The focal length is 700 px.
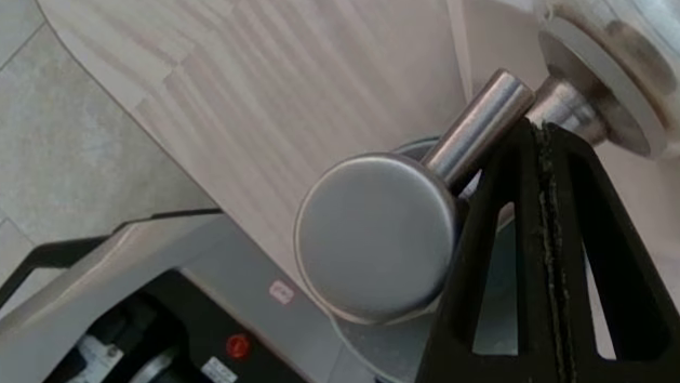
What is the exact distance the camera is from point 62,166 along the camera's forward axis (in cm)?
137.1

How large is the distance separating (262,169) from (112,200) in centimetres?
100.0

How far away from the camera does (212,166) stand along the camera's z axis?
1.363ft

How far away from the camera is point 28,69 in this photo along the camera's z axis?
1393mm

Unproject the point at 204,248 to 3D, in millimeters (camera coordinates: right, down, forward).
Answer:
(-181, 78, 1011)

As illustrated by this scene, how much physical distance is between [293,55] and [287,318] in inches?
24.56

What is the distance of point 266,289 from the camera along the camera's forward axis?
38.80 inches

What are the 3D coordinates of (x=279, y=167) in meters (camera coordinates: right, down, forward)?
(-0.033, -0.014, 0.406)

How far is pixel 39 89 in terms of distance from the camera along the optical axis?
1.387m

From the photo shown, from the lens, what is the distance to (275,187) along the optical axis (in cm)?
40.6

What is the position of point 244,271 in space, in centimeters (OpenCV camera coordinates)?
(-12.6, 10.8, 99.5)

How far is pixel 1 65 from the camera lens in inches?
55.46

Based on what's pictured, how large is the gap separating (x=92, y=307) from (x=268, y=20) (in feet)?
2.478

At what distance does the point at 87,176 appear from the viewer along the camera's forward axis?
1.357m

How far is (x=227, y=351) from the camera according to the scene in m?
0.993

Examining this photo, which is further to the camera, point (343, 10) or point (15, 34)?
point (15, 34)

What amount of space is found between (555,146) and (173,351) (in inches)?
39.20

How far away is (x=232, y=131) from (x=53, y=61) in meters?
1.087

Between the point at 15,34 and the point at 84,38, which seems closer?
the point at 84,38

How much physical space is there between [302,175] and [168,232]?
0.661m
